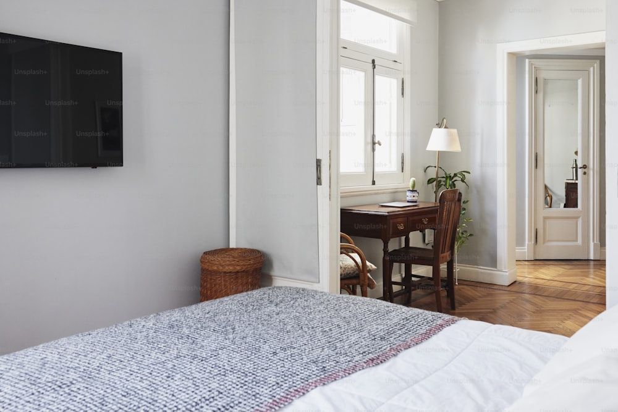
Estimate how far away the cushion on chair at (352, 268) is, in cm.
375.2
